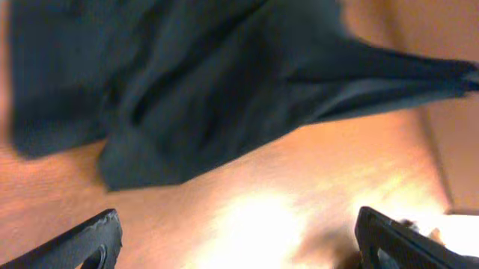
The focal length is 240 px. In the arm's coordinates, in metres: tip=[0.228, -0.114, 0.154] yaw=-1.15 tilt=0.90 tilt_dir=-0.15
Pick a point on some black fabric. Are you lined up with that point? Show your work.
Black fabric: at (188, 78)
Going straight down, the gripper lands at: (139, 207)
Offset right in the image ~ 0.039 m
Offset up in the image ~ 0.148 m
Image right, in the arm's axes = (cos(yaw), sin(yaw)) = (cos(-1.15), sin(-1.15)) = (0.408, -0.913)
Image up, in the arm's axes = (-sin(yaw), cos(yaw)) = (0.913, 0.408)
Move = offset right * image right + offset up * image up = 0.039 * (0.408, -0.913) + 0.148 * (0.913, 0.408) = (0.151, 0.025) m
New position = tip + move = (0.228, -0.114) + (0.151, 0.025) = (0.379, -0.089) m
Length of the move = sqrt(0.151**2 + 0.025**2) = 0.153 m
Lined up (within 0.02 m)? 0.153 >= 0.02, so no
